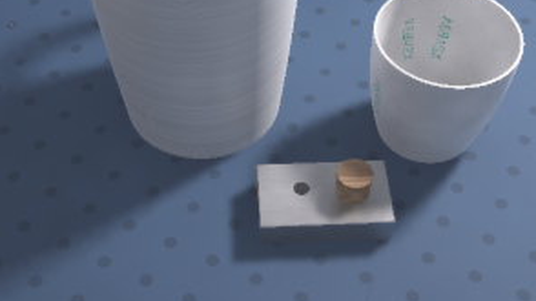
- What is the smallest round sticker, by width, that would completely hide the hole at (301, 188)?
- About 0.007 m
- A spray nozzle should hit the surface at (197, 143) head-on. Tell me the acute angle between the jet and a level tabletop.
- About 6 deg
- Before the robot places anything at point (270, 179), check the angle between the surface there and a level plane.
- About 0 deg
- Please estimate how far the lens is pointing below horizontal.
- About 51 deg
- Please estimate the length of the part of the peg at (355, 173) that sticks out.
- About 0.013 m
